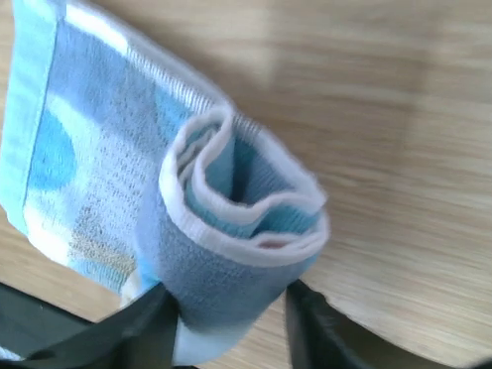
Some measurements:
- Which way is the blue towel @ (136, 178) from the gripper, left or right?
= left
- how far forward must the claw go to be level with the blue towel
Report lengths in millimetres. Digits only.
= 44
